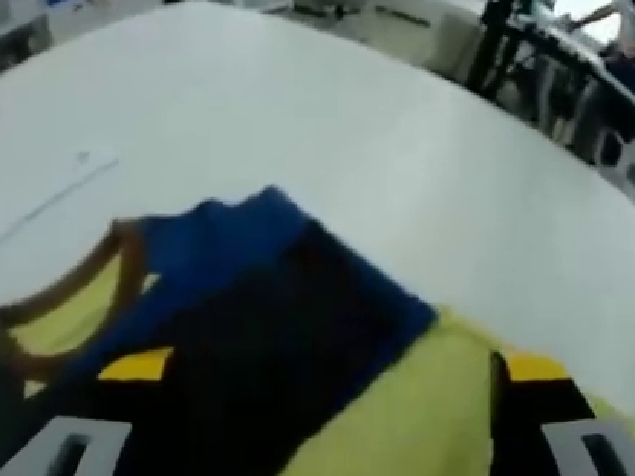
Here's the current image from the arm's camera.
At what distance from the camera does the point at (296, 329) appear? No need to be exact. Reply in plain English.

Looking through the camera, the point at (296, 329) is about 17 centimeters away.

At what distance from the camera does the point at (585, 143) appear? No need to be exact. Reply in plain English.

Looking through the camera, the point at (585, 143) is about 128 centimeters away.

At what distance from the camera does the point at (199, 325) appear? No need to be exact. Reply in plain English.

Looking through the camera, the point at (199, 325) is about 17 centimeters away.

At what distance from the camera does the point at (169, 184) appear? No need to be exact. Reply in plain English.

Looking through the camera, the point at (169, 184) is about 24 centimeters away.

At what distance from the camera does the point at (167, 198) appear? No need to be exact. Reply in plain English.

Looking through the camera, the point at (167, 198) is about 23 centimeters away.

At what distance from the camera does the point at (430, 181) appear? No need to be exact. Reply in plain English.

Looking through the camera, the point at (430, 181) is about 28 centimeters away.

